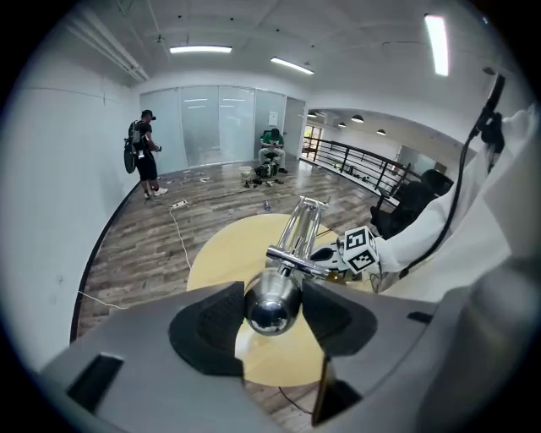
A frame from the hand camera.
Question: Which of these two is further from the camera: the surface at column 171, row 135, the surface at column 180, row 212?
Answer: The surface at column 171, row 135

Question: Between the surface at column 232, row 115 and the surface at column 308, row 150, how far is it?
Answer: 369 cm

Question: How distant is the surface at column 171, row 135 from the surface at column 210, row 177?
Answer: 193 cm

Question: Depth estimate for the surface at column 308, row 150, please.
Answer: 549 cm

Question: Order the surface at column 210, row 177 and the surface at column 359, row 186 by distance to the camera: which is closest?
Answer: The surface at column 210, row 177

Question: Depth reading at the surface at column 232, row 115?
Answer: 322 cm

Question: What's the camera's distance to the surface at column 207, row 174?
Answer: 307 cm

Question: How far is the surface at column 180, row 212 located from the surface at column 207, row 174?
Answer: 174 cm

